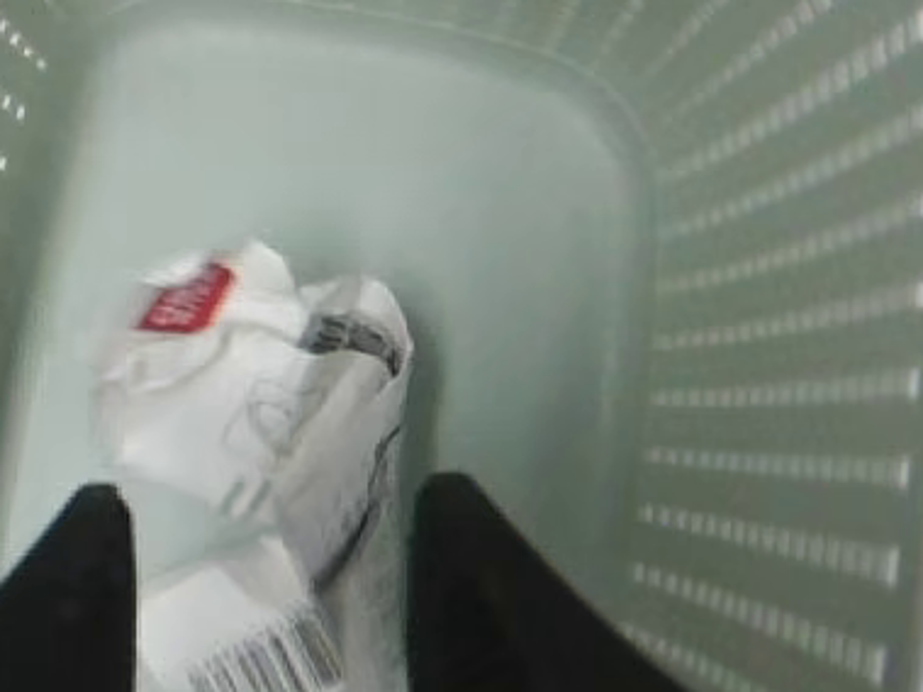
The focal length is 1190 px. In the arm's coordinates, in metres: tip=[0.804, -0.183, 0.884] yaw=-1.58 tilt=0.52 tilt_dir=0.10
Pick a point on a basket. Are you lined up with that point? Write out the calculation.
Basket: at (588, 62)
Spot straight below the gripper: (298, 517)
Offset right in the image: about 0.054 m
Offset up in the image: about 0.082 m
Image right, in the arm's axes = (cos(yaw), sin(yaw)) = (cos(-1.58), sin(-1.58)) = (-0.009, -1.000)
Image up, in the arm's axes = (-sin(yaw), cos(yaw)) = (1.000, -0.009)
Move = offset right * image right + offset up * image up = 0.054 * (-0.009, -1.000) + 0.082 * (1.000, -0.009) = (0.082, -0.055) m
Target = tip + move = (0.804, -0.183) + (0.082, -0.055) = (0.886, -0.238) m
Distance to move = sqrt(0.082^2 + (-0.055)^2) = 0.099 m
Lined up (within 0.02 m)? 0.099 >= 0.02, so no
